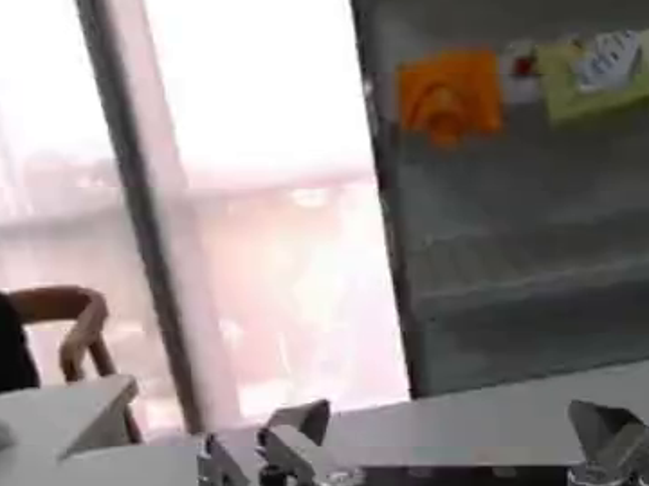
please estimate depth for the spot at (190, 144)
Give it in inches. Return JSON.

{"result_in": 68.5}

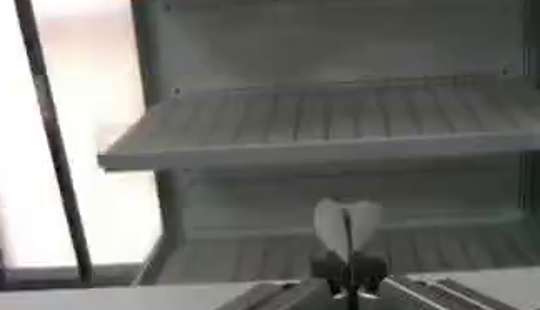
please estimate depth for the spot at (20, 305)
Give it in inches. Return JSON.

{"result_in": 19.4}

